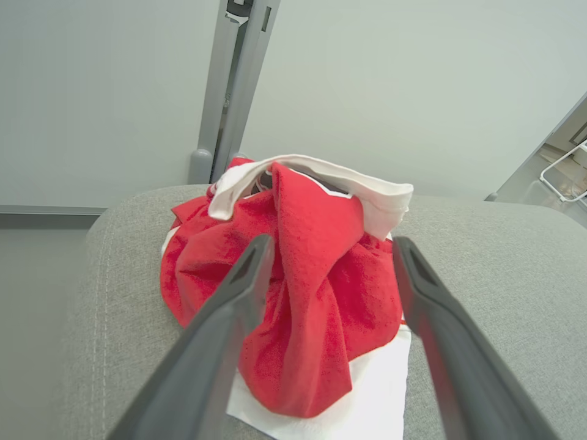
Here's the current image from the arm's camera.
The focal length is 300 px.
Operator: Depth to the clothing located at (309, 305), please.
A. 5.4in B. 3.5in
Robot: A
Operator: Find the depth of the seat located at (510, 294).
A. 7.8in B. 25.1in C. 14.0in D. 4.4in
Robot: C
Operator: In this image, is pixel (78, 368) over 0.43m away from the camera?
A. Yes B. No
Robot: B
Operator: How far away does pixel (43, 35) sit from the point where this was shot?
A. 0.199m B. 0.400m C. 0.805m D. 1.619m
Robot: B
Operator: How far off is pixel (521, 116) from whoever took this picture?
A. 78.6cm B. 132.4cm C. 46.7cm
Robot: A
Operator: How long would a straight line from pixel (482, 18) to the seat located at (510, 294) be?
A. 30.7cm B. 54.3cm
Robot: B
